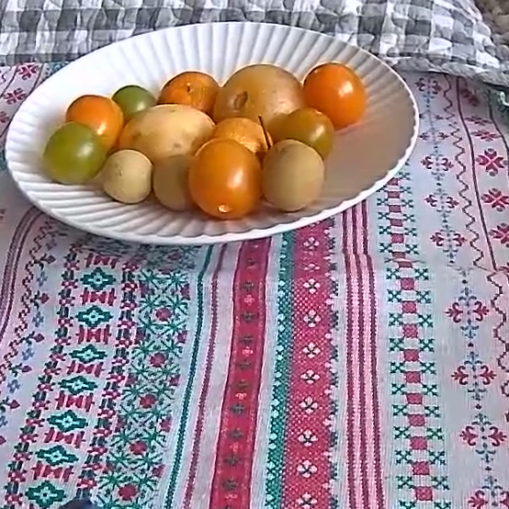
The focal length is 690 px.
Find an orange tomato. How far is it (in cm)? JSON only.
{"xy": [329, 88], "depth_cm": 33.0}
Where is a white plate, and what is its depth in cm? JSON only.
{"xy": [369, 151], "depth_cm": 32.5}
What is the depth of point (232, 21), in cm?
41.6
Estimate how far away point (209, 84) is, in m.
0.355
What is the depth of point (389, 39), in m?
0.401
